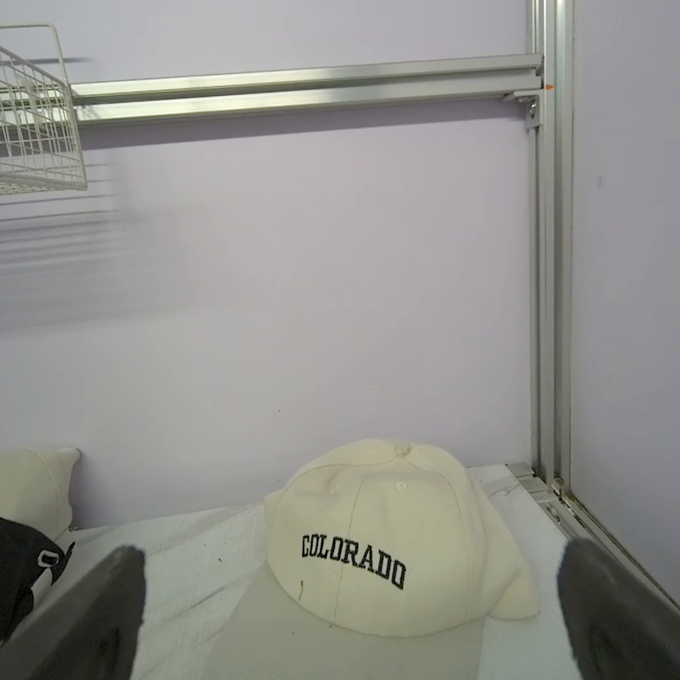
[request] Going 10 inches along the direction the fingers point: short of the cap near 392,554 still? (Y/N)
[reply] N
[request] quick check: the cap near 392,554 left or right of the tool tip
[reply] right
